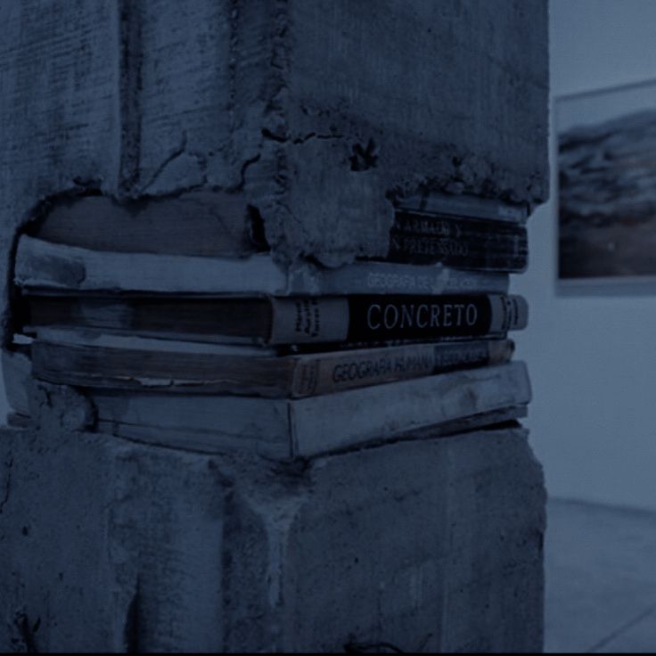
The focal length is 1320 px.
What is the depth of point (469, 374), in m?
0.770
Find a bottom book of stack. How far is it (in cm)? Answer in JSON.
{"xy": [286, 411], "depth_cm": 64.3}
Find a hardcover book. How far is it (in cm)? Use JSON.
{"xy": [284, 315], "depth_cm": 64.9}
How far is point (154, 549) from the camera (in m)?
0.672
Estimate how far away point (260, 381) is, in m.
0.649
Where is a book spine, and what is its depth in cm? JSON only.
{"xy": [394, 317], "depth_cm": 71.3}
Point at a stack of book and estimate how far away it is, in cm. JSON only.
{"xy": [272, 327], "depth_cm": 64.4}
